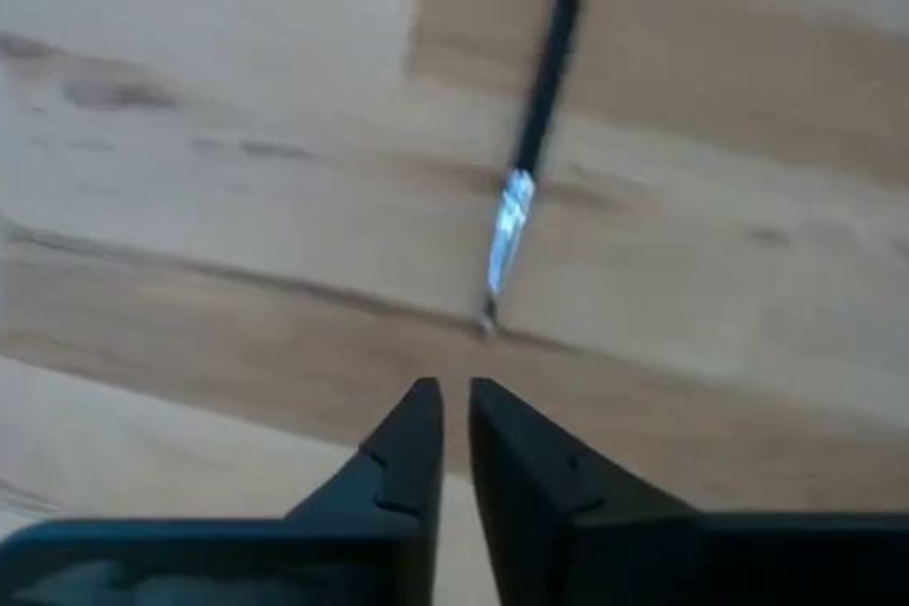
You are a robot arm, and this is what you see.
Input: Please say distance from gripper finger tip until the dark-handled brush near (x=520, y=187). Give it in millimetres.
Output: Around 57 millimetres to the dark-handled brush near (x=520, y=187).
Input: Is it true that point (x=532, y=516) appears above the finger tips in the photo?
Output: No.
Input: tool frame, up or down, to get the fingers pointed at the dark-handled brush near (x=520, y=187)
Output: It's up in the gripper's frame.
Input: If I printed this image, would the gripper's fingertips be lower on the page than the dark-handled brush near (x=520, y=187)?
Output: Yes.
